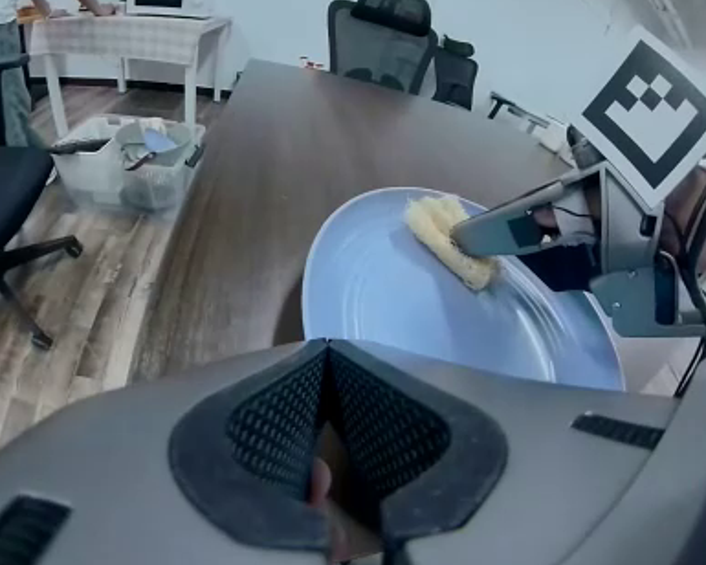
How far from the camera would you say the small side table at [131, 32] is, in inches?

~29.1 inches

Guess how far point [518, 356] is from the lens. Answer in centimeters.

~19.9 centimeters

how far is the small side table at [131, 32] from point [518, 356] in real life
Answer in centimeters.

~181.4 centimeters

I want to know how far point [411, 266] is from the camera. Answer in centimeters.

~21.9 centimeters

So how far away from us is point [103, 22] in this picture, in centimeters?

~64.4 centimeters

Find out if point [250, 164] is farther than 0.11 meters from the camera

Yep

